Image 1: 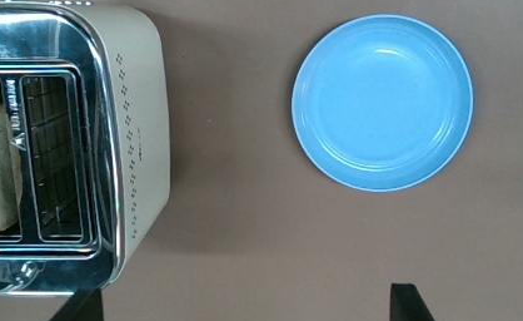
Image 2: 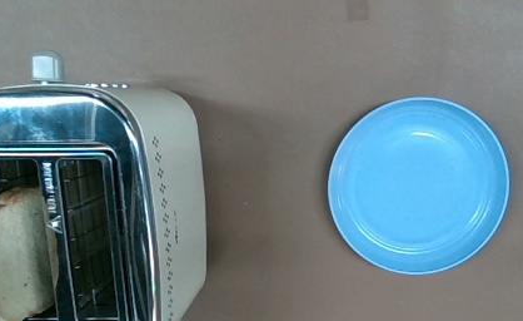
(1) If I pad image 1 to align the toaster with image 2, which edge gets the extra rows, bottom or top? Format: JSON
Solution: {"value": "top"}
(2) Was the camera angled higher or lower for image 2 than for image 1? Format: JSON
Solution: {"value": "higher"}
